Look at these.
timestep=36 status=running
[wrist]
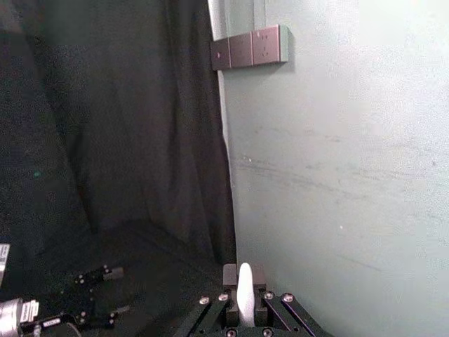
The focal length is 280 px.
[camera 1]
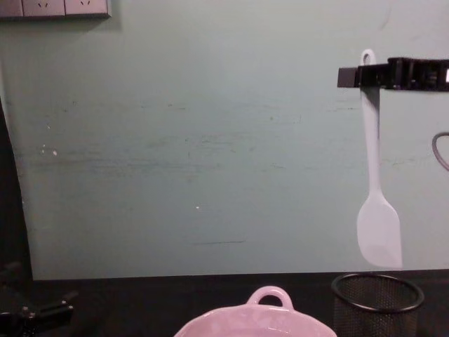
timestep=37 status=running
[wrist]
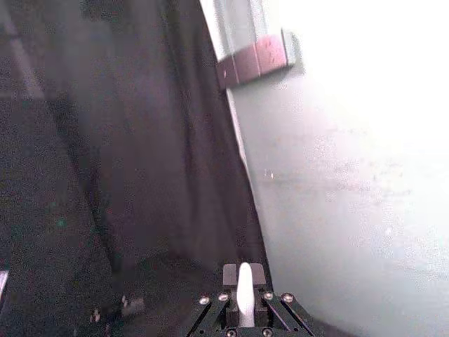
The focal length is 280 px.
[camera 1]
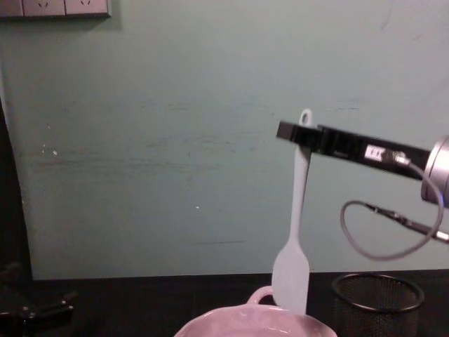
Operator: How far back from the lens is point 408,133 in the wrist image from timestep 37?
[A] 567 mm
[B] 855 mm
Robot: A
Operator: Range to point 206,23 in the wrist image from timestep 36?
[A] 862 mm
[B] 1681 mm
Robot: A
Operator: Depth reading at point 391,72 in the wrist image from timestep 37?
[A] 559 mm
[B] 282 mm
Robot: A
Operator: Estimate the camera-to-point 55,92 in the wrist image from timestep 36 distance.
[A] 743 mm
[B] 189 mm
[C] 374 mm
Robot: A
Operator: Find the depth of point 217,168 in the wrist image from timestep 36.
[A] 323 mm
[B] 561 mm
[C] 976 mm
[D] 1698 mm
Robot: C
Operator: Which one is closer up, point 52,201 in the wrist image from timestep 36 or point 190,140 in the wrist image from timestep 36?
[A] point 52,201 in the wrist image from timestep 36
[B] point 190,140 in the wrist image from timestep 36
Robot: A
